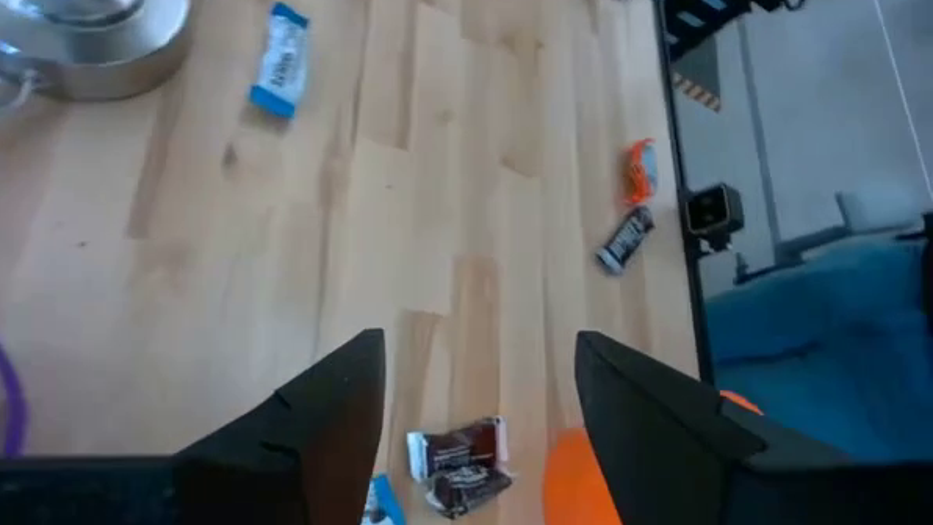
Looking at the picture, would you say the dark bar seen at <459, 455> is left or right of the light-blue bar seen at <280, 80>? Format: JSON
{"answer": "right"}

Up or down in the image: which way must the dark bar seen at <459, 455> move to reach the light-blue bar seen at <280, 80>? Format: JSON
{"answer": "up"}

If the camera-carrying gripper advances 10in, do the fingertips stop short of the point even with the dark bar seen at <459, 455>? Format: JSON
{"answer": false}

